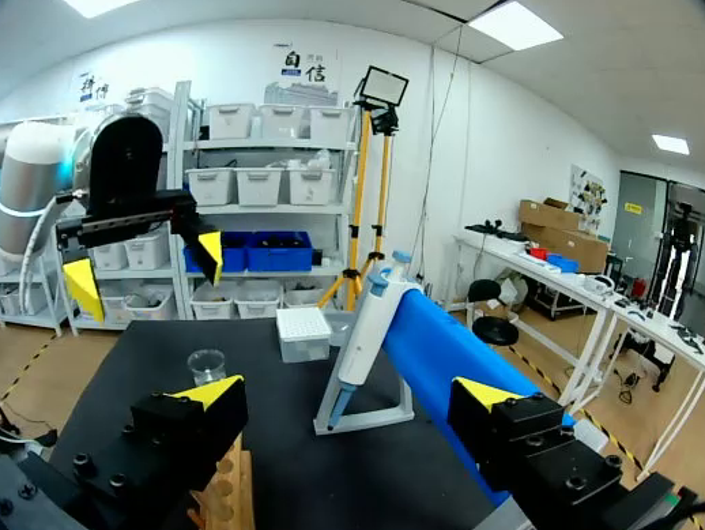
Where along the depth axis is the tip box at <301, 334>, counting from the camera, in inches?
22.0 inches
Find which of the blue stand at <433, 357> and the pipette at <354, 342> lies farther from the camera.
the pipette
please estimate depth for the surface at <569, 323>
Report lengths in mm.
2465 millimeters
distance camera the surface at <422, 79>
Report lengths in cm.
222.7 centimeters
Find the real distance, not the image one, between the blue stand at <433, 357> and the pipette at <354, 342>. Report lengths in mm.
90 millimeters
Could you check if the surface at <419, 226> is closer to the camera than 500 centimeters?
yes
